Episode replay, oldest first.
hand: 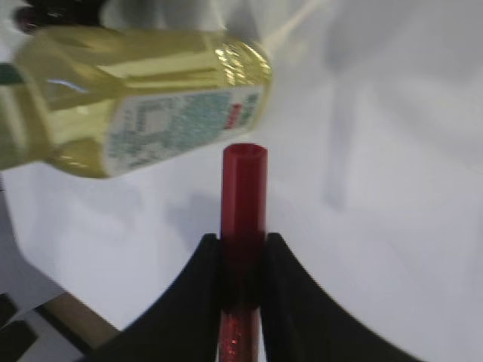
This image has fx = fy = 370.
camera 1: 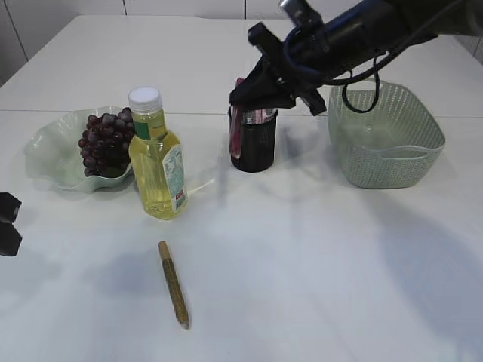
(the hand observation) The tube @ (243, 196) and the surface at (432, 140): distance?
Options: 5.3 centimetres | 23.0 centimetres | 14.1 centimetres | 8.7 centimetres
14.1 centimetres
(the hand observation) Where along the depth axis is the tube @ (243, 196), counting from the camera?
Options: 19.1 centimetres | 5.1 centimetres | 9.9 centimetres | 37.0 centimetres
9.9 centimetres
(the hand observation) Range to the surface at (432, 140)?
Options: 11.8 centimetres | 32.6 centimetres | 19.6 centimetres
19.6 centimetres
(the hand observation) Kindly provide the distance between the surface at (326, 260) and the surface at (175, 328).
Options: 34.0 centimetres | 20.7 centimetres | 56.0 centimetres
20.7 centimetres
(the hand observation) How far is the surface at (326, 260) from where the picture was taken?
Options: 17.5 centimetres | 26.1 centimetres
26.1 centimetres
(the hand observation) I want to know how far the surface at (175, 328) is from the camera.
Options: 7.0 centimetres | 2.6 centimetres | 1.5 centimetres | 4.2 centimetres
7.0 centimetres
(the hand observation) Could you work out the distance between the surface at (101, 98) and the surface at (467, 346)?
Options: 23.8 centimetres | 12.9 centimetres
23.8 centimetres
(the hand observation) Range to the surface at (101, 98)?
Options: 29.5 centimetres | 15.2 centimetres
15.2 centimetres
